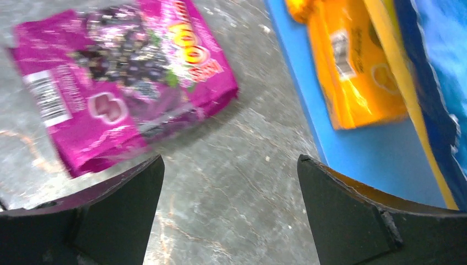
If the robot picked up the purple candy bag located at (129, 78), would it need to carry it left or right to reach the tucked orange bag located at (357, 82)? Right.
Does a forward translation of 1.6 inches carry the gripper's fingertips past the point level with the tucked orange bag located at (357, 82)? No.
